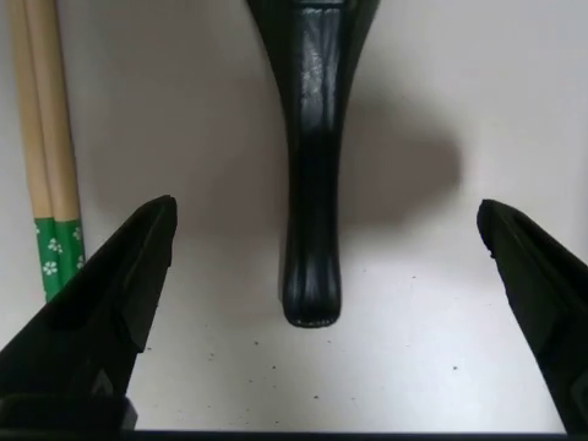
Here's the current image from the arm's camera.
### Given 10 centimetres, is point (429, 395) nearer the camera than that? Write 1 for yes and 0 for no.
0

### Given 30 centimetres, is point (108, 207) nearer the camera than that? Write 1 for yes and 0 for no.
1

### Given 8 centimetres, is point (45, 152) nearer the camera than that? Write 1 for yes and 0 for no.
0

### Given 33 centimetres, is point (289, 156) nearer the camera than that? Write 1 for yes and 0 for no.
1

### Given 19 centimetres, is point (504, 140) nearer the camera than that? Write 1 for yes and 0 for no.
1

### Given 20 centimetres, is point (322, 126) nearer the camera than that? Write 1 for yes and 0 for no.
1

